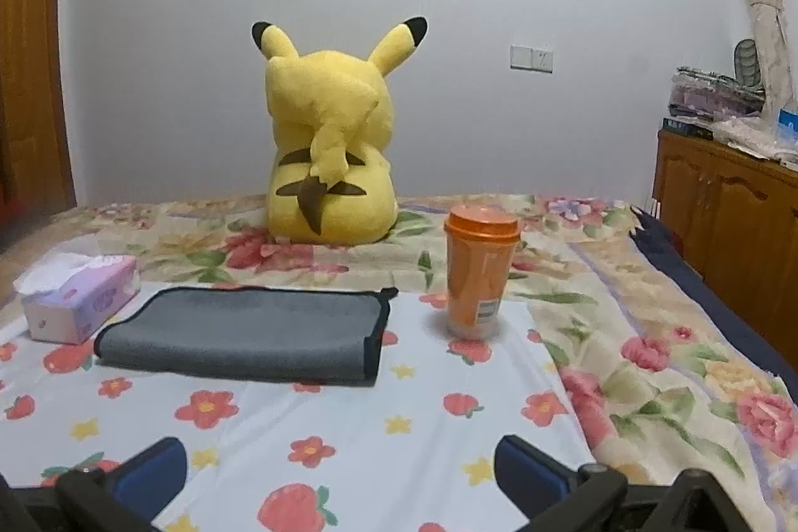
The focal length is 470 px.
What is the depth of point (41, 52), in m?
1.397
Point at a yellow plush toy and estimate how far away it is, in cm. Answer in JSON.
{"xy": [328, 100], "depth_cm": 68.0}
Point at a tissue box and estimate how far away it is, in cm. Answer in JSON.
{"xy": [69, 313], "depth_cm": 46.9}
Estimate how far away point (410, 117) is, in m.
1.612
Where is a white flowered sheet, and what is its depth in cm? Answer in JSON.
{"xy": [303, 476], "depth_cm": 32.7}
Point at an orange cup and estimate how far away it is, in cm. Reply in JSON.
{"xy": [482, 236], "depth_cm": 43.3}
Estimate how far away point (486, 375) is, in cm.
43.7
